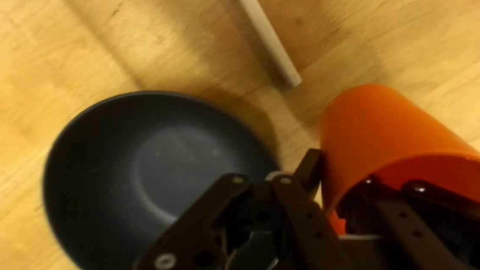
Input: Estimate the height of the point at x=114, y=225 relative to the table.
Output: 0.027 m
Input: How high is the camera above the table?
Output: 0.256 m
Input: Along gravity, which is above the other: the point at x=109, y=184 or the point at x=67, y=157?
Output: The point at x=67, y=157
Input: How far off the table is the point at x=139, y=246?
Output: 0.023 m
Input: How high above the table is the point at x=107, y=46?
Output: 0.000 m
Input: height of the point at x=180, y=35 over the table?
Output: 0.000 m
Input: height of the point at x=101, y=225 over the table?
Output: 0.035 m
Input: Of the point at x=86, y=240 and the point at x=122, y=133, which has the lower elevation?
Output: The point at x=122, y=133
